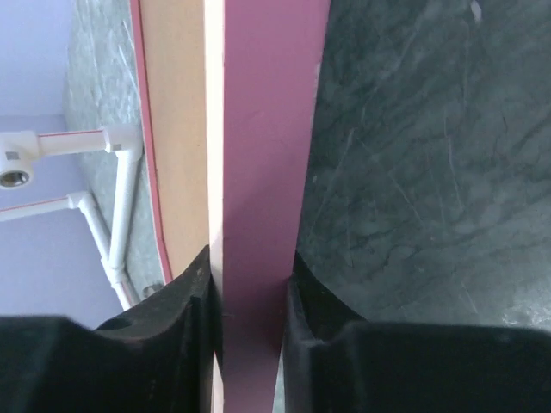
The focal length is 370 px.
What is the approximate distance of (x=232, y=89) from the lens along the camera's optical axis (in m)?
0.076

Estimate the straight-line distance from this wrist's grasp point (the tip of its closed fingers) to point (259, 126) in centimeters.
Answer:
7.6

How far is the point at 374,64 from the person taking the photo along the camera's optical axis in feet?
0.639

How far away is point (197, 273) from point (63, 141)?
1.283ft

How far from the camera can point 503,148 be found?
6.27 inches

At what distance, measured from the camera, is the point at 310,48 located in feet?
0.248

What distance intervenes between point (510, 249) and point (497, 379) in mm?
161

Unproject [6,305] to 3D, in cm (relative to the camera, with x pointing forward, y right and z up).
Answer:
(73.0, -53.8, -19.7)

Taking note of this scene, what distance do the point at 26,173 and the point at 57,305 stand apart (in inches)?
19.93

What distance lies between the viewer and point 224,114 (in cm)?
7.8

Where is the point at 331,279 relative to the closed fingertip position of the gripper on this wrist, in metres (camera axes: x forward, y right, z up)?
(0.117, 0.048, -0.033)

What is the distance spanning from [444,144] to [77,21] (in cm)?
64.9

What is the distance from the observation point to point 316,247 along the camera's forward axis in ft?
0.885

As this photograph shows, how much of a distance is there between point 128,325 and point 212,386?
0.193 feet

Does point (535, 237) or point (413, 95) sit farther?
point (413, 95)

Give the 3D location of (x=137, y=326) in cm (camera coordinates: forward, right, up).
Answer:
(6.8, -2.5, -2.2)

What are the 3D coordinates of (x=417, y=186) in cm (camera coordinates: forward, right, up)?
(19.5, 7.4, 1.1)

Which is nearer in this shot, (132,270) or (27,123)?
(132,270)

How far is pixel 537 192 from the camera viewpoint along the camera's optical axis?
15.4cm

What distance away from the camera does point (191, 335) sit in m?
0.082

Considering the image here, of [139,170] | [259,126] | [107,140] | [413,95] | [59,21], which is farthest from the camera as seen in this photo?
[59,21]

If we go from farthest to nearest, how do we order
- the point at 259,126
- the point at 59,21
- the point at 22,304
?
the point at 22,304
the point at 59,21
the point at 259,126

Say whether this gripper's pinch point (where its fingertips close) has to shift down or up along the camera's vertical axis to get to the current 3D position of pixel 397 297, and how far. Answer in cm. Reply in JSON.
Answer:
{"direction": "down", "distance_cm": 3.6}

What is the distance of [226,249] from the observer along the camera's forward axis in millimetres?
96

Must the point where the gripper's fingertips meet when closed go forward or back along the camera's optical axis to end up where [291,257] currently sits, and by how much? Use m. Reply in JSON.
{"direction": "back", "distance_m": 0.046}
